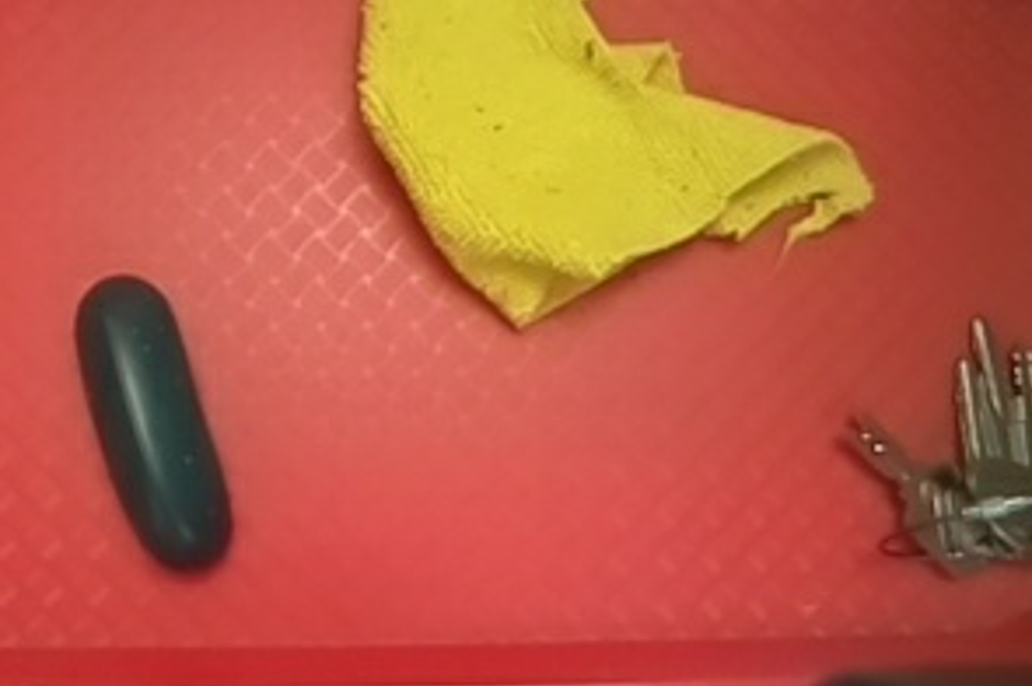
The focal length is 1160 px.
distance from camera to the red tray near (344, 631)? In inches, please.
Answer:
11.1 inches.
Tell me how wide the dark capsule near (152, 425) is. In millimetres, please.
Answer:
24 millimetres.
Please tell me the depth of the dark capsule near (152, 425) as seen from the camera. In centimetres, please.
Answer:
26.7 centimetres.
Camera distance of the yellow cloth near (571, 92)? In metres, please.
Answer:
0.269 metres.
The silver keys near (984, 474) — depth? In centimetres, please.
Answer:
28.1 centimetres.
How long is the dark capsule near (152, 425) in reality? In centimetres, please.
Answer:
7.1 centimetres.
